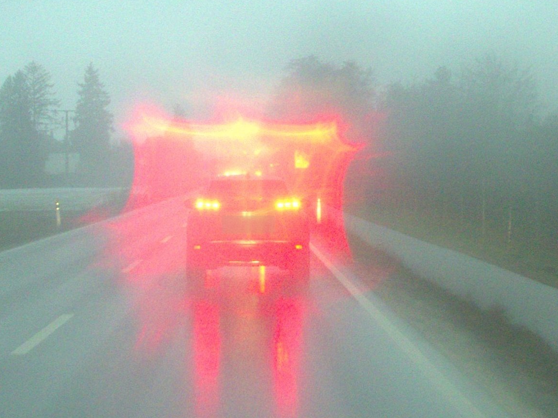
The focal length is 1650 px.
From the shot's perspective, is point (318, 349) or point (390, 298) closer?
point (390, 298)

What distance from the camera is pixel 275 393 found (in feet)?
72.6

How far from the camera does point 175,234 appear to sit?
875 inches

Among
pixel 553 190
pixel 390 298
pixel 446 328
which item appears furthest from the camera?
pixel 553 190

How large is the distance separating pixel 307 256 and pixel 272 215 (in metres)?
0.72

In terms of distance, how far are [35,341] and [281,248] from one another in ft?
25.1

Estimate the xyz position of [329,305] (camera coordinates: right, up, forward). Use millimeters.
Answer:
(684, -1289, 22259)

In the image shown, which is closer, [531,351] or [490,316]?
[531,351]

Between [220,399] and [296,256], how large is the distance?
2160 mm

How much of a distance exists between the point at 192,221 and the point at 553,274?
8.89 meters

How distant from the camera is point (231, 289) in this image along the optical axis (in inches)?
874

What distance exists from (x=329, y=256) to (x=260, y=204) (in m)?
1.16

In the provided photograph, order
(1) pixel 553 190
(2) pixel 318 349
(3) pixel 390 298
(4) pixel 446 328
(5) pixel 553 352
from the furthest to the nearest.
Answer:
(1) pixel 553 190 → (2) pixel 318 349 → (3) pixel 390 298 → (4) pixel 446 328 → (5) pixel 553 352

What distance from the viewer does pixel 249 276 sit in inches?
876

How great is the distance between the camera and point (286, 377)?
73.0 ft

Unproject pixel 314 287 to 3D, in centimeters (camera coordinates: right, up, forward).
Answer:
(47, -105, 2226)

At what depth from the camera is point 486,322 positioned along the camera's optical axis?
18.4m

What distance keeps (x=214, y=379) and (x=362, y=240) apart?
107 inches

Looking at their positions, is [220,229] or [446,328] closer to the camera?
[446,328]

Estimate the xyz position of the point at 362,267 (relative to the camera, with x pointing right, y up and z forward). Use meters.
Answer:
(1.12, -0.78, 22.20)

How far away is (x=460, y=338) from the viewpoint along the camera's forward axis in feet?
54.5

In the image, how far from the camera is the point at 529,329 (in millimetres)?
16276

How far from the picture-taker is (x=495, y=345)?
16.3m
